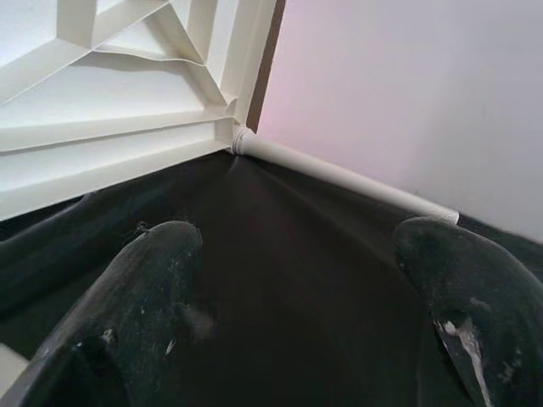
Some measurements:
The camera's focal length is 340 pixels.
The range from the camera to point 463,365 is 7.0 centimeters.
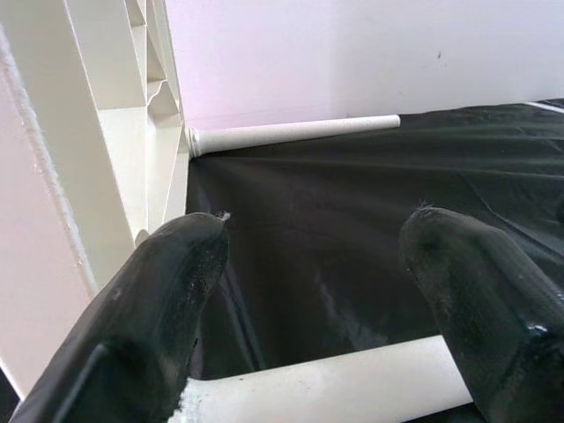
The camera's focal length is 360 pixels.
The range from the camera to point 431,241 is 8.5 centimeters.
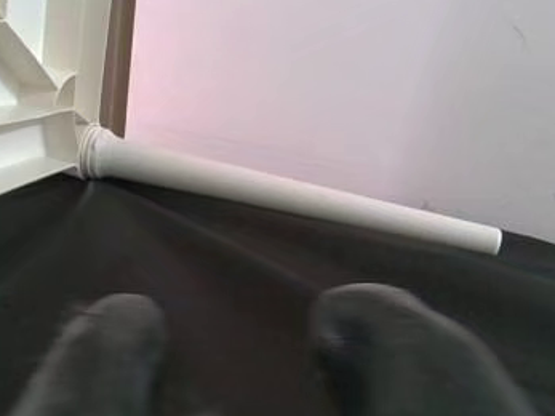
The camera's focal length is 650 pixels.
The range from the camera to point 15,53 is 45.3 centimeters.
